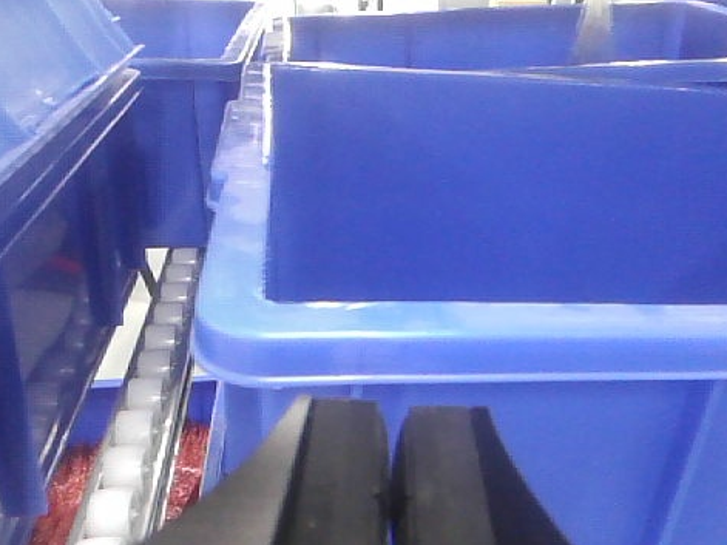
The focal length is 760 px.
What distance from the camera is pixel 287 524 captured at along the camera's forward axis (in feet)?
0.29

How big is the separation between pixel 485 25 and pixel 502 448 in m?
0.82

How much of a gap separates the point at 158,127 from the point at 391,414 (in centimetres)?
45.2

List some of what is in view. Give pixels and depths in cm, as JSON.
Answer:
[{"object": "blue bin", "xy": [547, 246], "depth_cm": 55.5}]

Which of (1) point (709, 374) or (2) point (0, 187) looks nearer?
(1) point (709, 374)

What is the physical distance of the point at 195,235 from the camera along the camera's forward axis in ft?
2.05

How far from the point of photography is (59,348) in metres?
0.43

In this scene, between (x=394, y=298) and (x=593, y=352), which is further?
(x=394, y=298)

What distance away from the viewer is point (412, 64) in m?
0.86

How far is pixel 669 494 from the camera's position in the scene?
0.775ft

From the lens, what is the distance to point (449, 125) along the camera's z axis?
507mm

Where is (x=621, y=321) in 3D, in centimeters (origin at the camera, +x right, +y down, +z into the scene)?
(6.8, 1.3, 20.0)

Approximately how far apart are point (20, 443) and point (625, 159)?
41.1 cm

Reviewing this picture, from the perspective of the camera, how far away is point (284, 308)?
0.616ft

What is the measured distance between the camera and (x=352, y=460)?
10.5 centimetres

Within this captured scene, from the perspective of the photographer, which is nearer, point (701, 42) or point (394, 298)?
point (394, 298)

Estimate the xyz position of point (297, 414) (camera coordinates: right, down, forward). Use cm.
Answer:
(-1.0, 2.1, 11.4)

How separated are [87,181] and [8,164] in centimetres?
18.1
